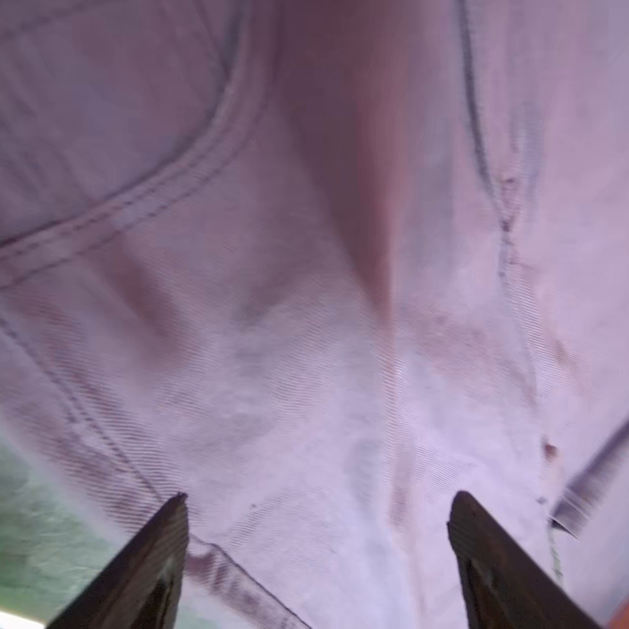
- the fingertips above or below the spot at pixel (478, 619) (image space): above
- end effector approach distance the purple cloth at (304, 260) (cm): 7.2
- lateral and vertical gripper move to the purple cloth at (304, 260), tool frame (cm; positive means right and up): [-0.4, 4.2]
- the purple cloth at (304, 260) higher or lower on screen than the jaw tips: higher
